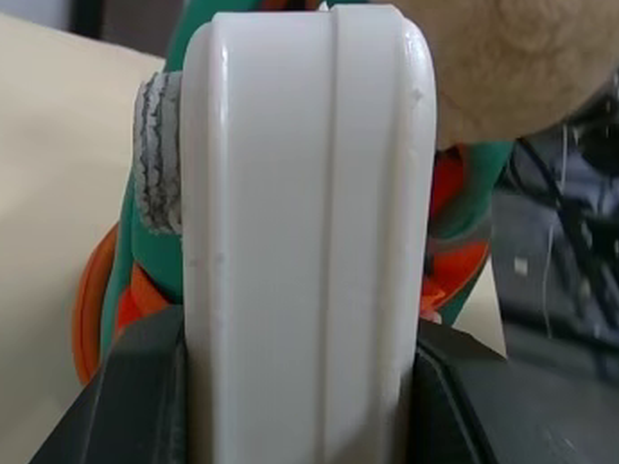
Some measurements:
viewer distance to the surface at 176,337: 3.1 inches
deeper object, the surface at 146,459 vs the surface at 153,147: the surface at 153,147
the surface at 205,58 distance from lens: 3.0 inches
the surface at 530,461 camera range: 2.4 inches
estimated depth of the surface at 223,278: 2.9 inches
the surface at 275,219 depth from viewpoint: 2.9 inches
